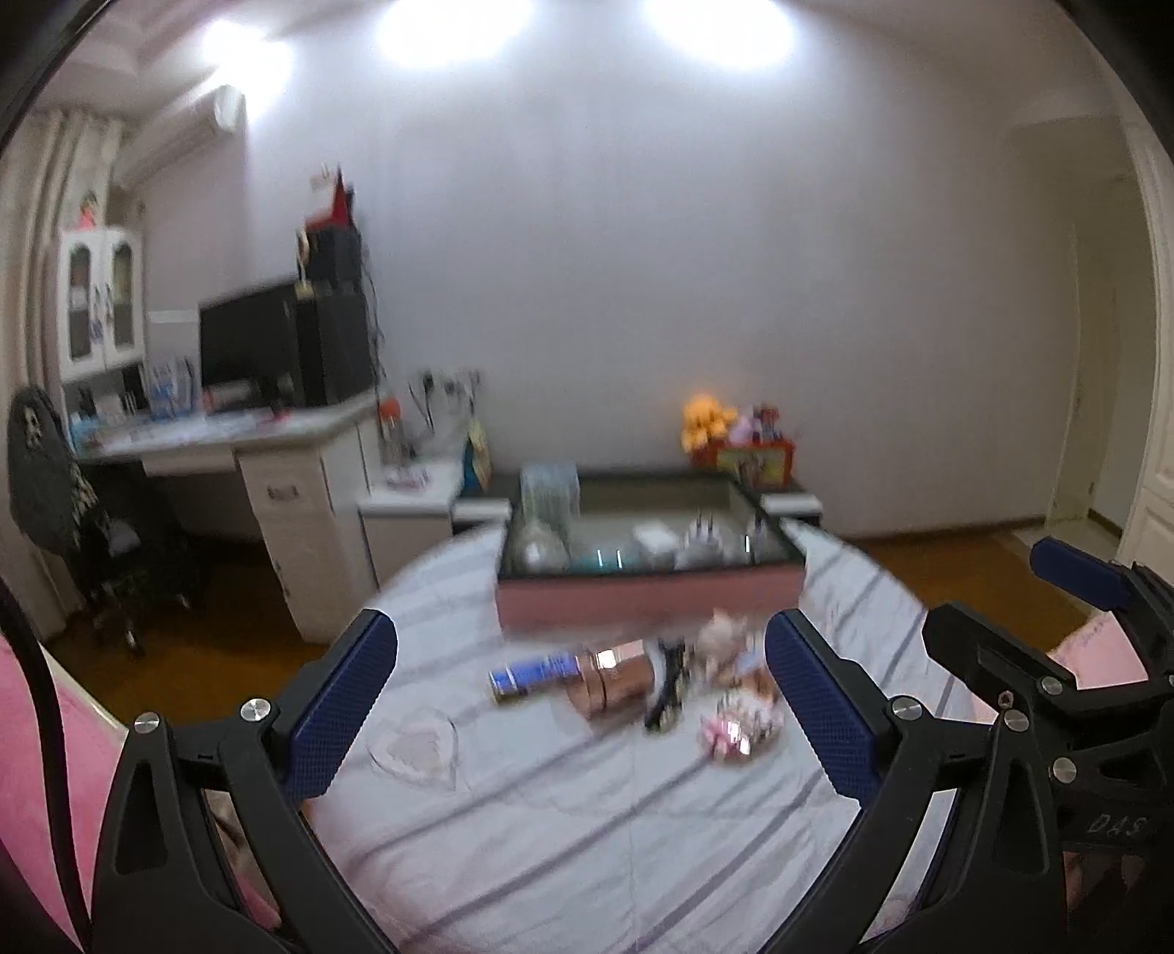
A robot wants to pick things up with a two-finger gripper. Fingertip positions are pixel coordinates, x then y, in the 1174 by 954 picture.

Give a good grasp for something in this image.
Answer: [[682, 743], [792, 710]]

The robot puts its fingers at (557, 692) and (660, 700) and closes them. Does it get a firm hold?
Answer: Yes

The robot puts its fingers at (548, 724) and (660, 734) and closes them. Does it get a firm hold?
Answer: No

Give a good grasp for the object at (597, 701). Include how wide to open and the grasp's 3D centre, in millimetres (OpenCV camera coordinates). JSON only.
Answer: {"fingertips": [[563, 647], [609, 725]], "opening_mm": 84, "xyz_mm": [6, 140, 296]}

